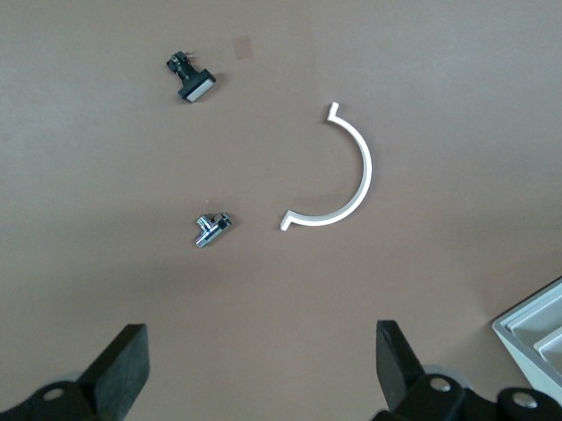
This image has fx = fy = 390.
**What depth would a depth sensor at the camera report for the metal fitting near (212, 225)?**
55.6 centimeters

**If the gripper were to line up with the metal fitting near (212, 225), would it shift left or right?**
Left

